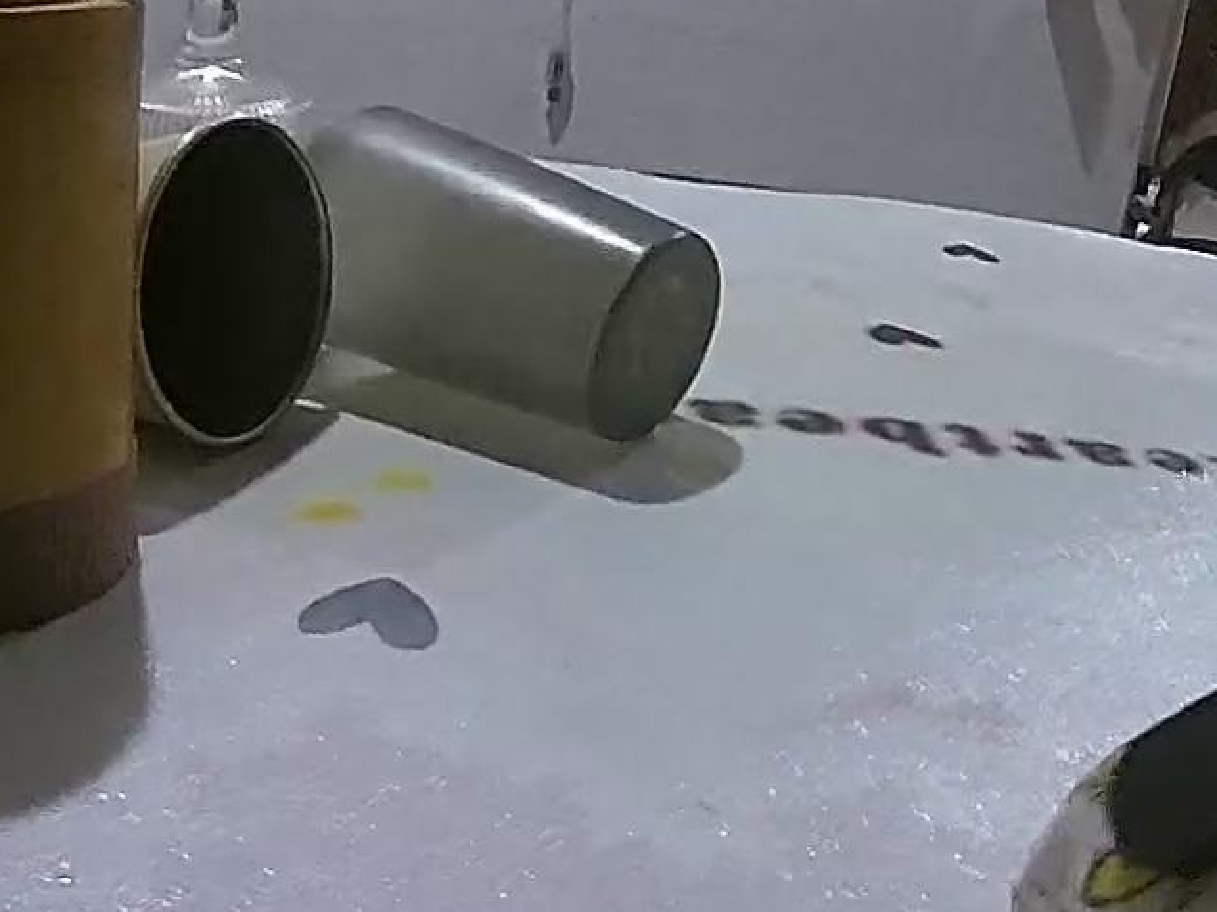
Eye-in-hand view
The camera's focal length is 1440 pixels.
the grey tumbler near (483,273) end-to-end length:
11.2 centimeters
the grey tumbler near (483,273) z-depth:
36.2 centimeters
